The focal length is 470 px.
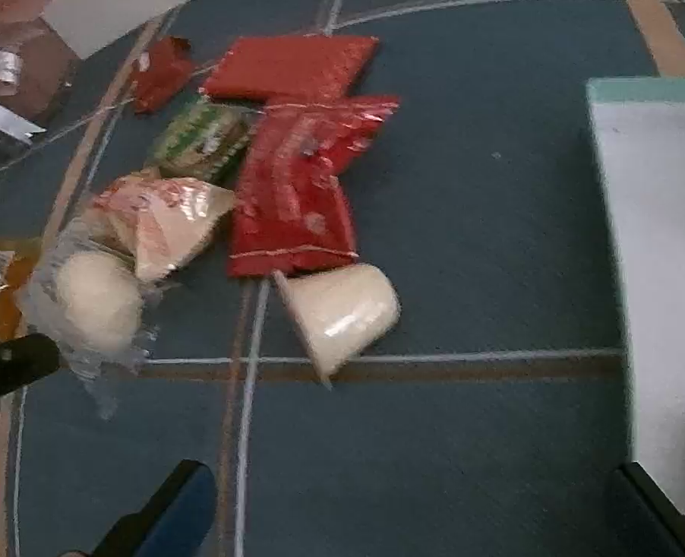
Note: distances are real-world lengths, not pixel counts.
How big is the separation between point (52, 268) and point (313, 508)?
181 millimetres

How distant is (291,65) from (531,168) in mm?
161

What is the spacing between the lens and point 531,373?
0.500ft

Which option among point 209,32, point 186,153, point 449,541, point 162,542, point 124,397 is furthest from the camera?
point 209,32

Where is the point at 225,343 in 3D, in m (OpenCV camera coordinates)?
(-0.055, 0.029, 0.211)

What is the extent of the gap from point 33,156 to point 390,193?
1.437ft

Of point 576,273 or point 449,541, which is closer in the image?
point 449,541

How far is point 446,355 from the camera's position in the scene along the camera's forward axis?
0.550 feet

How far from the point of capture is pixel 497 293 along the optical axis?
0.556 feet

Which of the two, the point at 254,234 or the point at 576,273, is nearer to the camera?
the point at 576,273

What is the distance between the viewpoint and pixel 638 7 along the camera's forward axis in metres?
0.202

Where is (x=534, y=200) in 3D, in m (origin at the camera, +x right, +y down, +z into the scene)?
(0.078, -0.033, 0.179)

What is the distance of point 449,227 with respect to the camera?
7.44 inches

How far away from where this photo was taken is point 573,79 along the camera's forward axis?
19.7 cm

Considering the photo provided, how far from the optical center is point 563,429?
0.140 metres

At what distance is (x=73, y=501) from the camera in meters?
0.214

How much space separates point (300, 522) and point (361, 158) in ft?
0.544

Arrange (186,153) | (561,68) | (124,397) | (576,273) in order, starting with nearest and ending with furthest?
(576,273)
(561,68)
(124,397)
(186,153)

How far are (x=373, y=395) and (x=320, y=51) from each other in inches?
8.07

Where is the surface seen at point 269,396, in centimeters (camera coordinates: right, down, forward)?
(-3.1, 4.9, 19.0)

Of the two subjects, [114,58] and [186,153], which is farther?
[114,58]

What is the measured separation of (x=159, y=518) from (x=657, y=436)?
0.149 meters

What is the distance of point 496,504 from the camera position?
138mm
